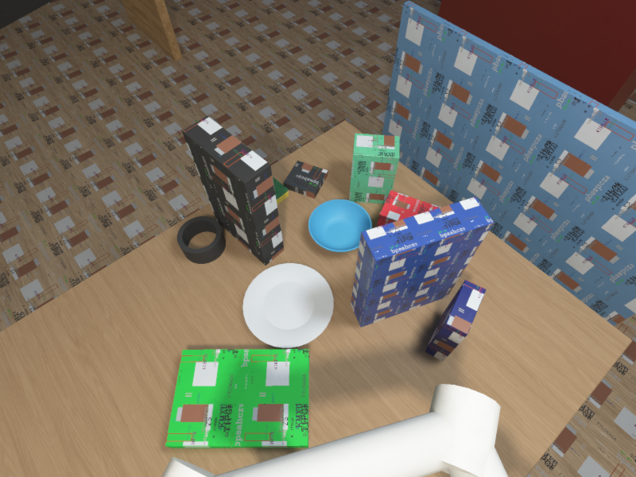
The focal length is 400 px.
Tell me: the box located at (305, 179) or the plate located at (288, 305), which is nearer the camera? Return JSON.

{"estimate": "plate"}

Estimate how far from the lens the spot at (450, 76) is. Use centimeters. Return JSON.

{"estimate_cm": 103.3}

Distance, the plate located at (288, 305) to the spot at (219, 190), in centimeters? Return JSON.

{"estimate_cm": 27.7}

